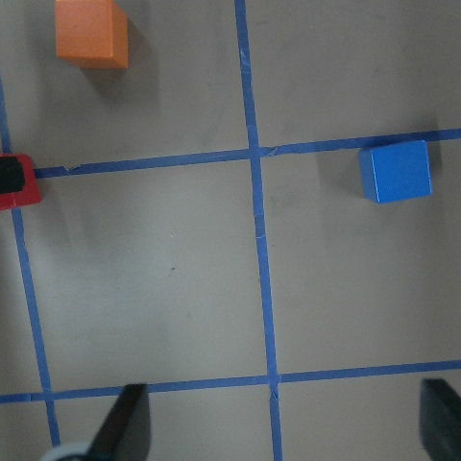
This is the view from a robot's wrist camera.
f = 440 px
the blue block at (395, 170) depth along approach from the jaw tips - 9.4 in
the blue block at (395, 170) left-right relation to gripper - Right
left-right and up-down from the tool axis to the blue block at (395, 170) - Right: 4.6 in / up: 3.5 in
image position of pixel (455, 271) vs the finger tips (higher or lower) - Higher
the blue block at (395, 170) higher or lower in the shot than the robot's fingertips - Higher
